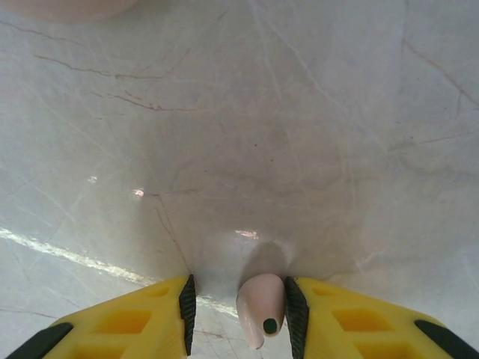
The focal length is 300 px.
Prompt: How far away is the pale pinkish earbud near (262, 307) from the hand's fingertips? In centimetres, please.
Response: 1.1

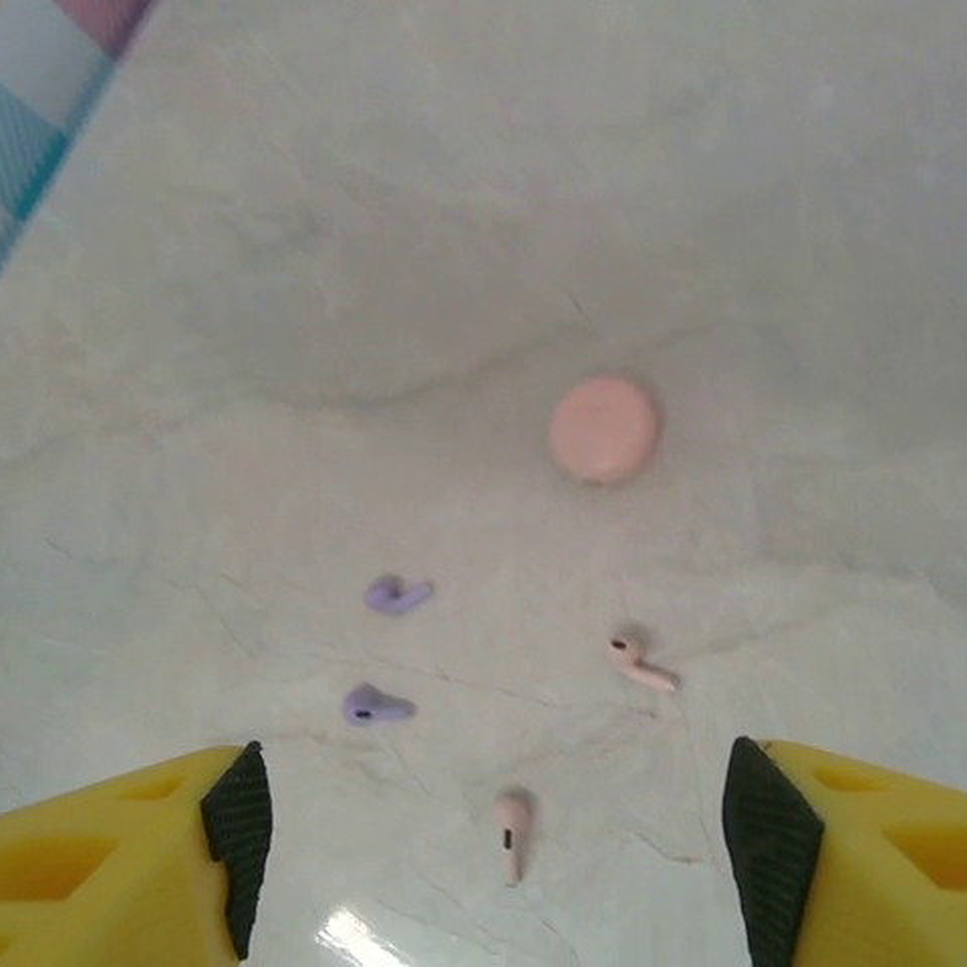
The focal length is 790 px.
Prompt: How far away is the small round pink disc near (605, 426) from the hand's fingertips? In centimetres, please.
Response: 26.7

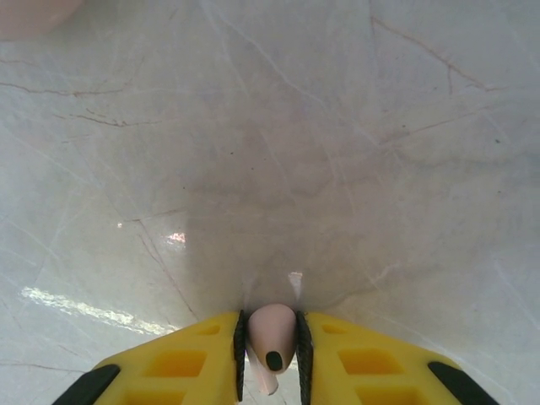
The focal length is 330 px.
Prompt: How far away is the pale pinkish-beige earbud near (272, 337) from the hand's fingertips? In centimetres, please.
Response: 0.9

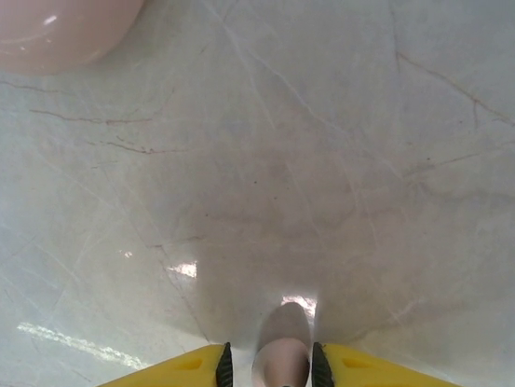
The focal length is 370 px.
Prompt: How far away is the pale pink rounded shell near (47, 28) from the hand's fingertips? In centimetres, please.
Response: 8.3

